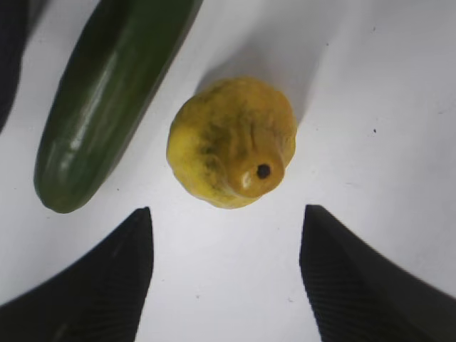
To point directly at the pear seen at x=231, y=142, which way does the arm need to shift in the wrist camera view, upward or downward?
Up, in its own frame.

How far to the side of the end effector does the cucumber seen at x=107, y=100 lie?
From here, 65 mm to the left.

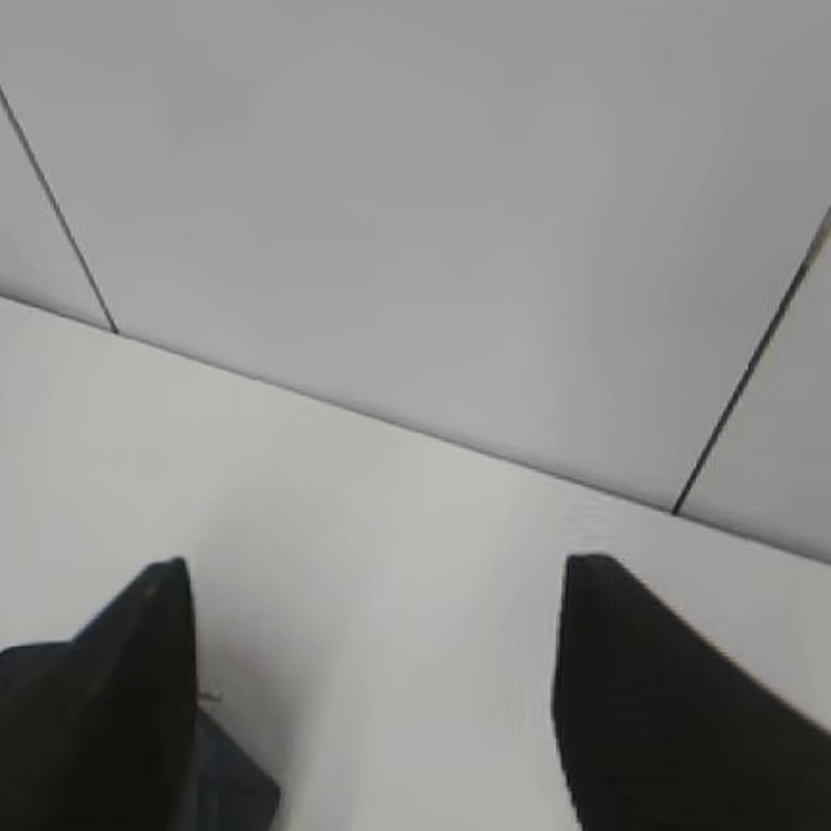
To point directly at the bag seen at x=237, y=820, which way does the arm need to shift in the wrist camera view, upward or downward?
Down, in its own frame.

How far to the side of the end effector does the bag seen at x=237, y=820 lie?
From here, 66 mm to the left.

